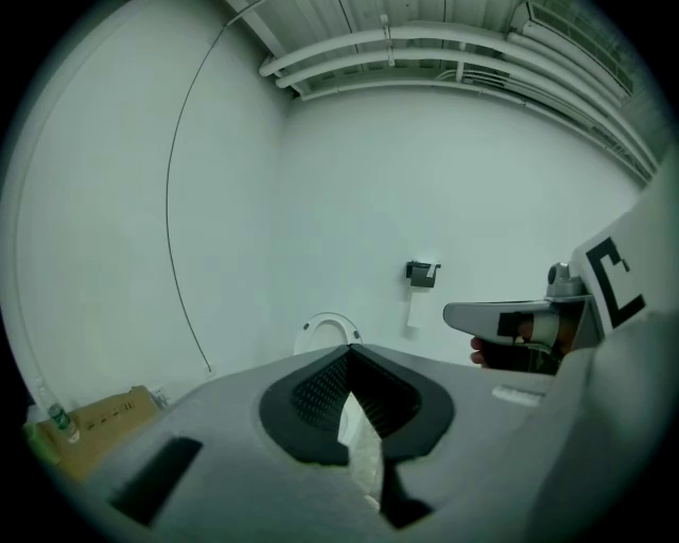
What's the depth of the seat located at column 326, row 328 in this frame?
around 0.778 meters

Measure pixel column 455, row 169 to the seat located at column 326, row 328, straight line.
around 1.232 meters

Work out how far pixel column 487, row 270 is from pixel column 294, row 263.
around 1.284 meters

Checking: how far is pixel column 422, row 321 from my camera right now?
around 0.876 meters

